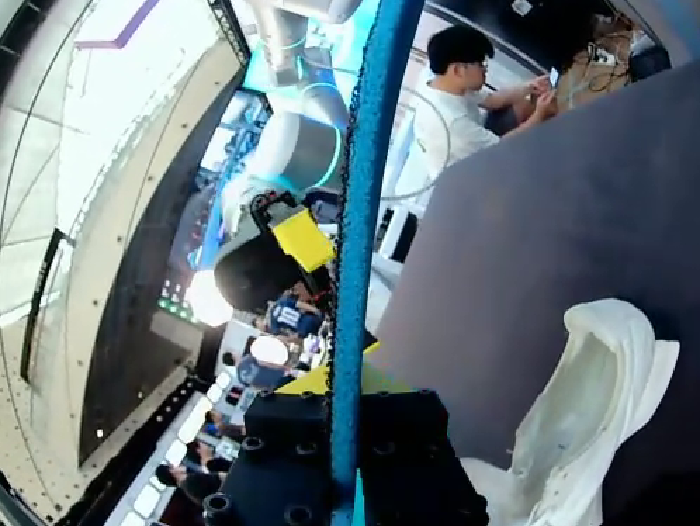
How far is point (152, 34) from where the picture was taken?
Point (152, 34) sits 2903 millimeters from the camera.
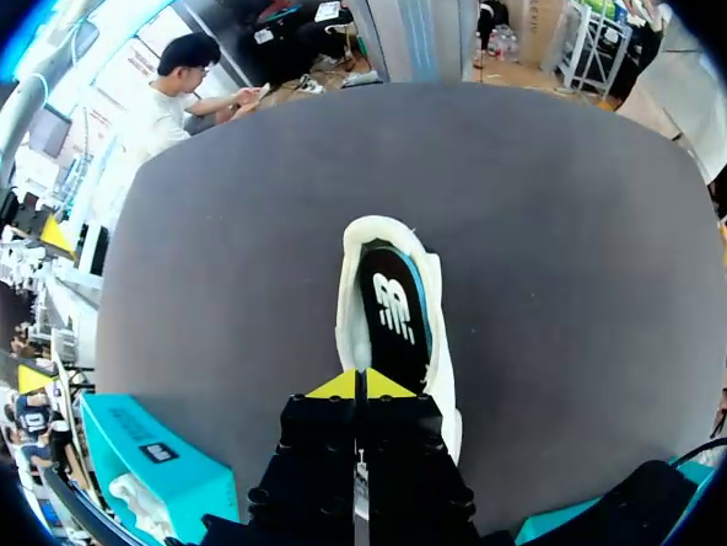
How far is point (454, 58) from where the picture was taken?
Point (454, 58) sits 516 millimeters from the camera.
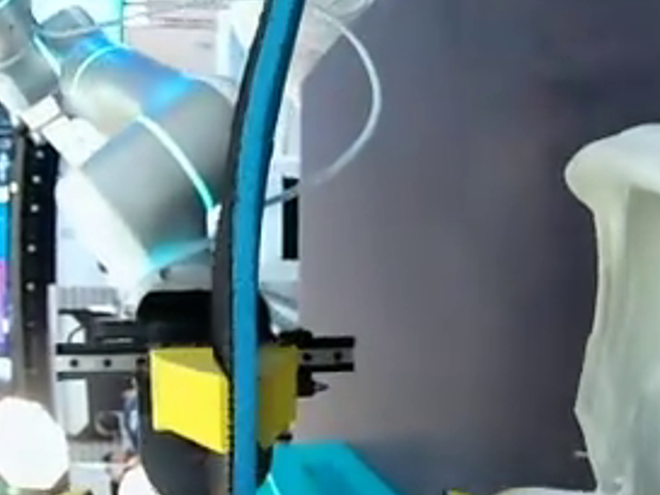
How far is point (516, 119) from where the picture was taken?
Point (516, 119) sits 395 millimeters from the camera.
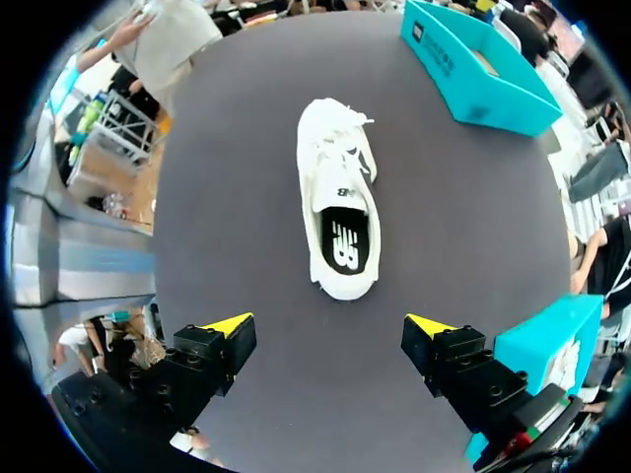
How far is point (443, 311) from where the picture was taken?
Point (443, 311) sits 273 millimeters from the camera.
